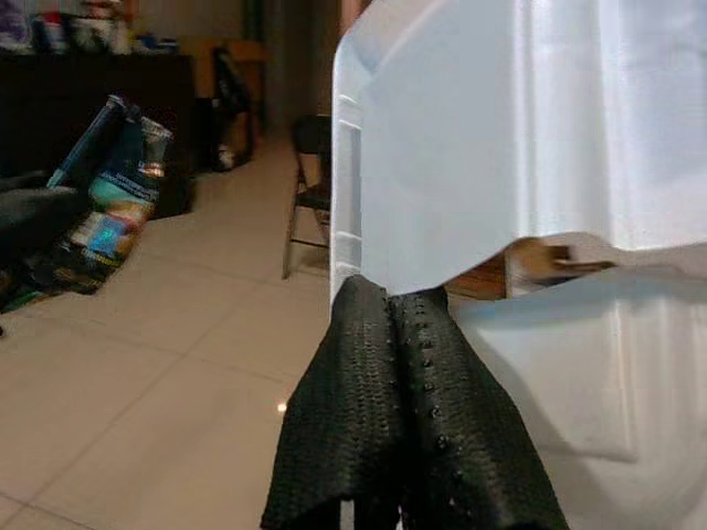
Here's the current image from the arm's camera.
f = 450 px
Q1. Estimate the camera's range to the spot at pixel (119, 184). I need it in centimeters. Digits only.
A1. 26.3

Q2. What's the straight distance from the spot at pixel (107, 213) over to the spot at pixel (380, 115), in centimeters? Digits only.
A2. 19.8

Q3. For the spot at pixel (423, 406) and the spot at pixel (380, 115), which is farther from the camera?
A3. spot at pixel (380, 115)

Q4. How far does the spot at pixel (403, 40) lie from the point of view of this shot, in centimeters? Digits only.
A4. 12.7

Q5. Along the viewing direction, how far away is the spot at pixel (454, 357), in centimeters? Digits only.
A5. 6.6

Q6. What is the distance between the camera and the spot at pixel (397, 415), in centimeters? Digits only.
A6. 5.9

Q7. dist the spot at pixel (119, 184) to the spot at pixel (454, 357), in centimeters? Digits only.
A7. 25.5

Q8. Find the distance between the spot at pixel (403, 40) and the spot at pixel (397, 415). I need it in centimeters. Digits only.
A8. 10.7

